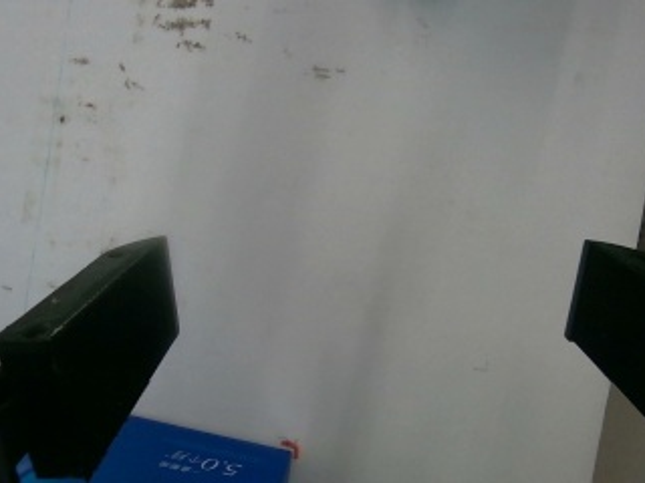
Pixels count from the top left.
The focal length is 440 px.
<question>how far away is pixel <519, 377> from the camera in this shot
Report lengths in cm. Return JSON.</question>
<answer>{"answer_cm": 20.8}</answer>
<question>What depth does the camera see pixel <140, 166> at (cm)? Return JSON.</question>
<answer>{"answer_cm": 22.3}</answer>
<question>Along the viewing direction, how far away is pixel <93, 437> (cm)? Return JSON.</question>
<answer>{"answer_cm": 7.0}</answer>
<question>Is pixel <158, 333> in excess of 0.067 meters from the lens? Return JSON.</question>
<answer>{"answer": true}</answer>
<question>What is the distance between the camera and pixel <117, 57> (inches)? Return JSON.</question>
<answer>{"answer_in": 8.8}</answer>
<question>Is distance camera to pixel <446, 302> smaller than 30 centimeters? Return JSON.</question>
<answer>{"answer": true}</answer>
